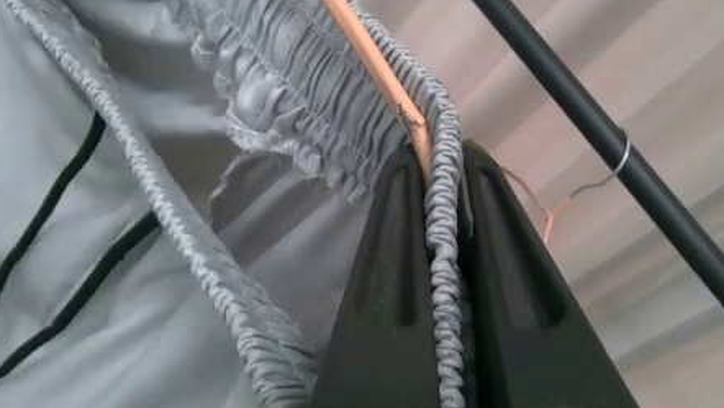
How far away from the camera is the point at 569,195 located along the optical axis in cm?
114.0

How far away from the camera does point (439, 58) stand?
127.2 cm

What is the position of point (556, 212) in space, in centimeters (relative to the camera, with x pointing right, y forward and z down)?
(43.4, 116.6, 1.8)

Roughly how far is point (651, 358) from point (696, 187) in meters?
0.37

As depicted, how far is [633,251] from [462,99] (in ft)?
1.67

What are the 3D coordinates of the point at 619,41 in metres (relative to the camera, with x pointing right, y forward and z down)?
(0.521, 1.023, -0.328)

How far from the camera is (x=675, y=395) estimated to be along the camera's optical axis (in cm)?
107.7

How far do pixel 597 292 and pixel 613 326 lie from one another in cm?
7.8

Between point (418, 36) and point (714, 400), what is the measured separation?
3.377 ft

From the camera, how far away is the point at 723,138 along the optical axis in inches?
37.04

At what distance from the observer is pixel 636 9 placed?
3.254 ft

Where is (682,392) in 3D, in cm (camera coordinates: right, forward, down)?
(66.2, 106.9, 39.1)

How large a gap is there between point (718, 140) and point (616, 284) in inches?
14.00

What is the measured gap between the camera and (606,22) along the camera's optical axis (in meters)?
1.03

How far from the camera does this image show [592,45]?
3.462ft

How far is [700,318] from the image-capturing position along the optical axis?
1.01 metres

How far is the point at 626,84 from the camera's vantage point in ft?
3.37

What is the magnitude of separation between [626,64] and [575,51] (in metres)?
0.11
